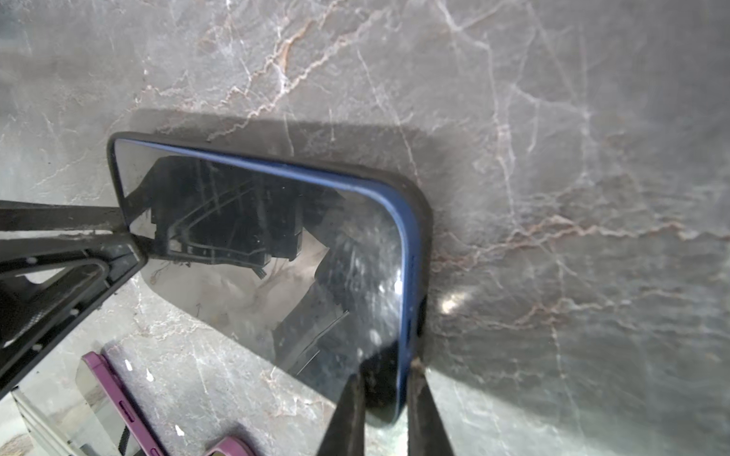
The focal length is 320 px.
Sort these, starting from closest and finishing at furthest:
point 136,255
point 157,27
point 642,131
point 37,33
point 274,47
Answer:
1. point 642,131
2. point 274,47
3. point 157,27
4. point 136,255
5. point 37,33

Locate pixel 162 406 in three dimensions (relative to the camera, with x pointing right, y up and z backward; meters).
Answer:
(-0.140, -0.115, -0.243)

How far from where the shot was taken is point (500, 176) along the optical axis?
7.5 centimetres

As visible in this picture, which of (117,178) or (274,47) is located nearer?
(274,47)

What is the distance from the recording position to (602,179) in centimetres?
6.5

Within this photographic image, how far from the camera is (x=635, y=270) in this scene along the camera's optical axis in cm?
6.7

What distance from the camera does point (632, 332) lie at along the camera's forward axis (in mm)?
71

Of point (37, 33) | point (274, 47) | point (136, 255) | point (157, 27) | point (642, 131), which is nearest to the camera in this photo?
point (642, 131)

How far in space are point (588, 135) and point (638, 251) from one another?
0.03 metres

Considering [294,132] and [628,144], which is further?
[294,132]

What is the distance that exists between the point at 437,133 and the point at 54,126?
0.779 feet

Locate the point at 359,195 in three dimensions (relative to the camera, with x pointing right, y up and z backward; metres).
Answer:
(-0.001, 0.008, -0.083)

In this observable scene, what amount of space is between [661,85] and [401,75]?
0.175 ft

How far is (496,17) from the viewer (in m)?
0.07

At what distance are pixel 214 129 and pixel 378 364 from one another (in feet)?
0.33

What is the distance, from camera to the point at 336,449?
2.79 inches

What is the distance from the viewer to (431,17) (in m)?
0.07

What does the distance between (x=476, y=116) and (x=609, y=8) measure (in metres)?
0.03

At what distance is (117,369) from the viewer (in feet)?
0.89

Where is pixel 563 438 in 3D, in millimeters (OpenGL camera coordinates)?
(54, -53, -88)

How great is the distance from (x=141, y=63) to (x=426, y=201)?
0.13m

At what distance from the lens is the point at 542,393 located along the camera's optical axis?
8.7cm

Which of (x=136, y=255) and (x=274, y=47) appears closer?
(x=274, y=47)
